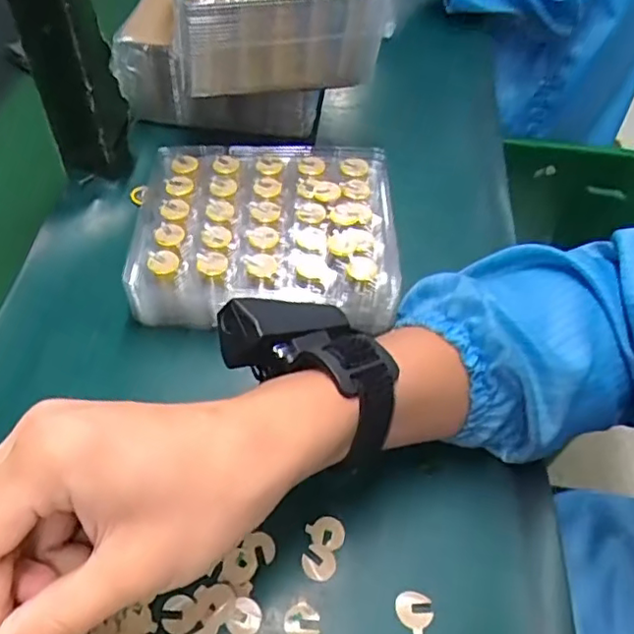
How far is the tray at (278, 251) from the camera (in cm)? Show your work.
Edges: (124, 265), (400, 265)
Actual size ≈ 19.5 cm
Apparent size = 400 - 124 = 276 px
Focal length ≈ 600 px
Distance = focal length × actual size / apparent size = 600 × 19.5 / 276 = 42.4 cm
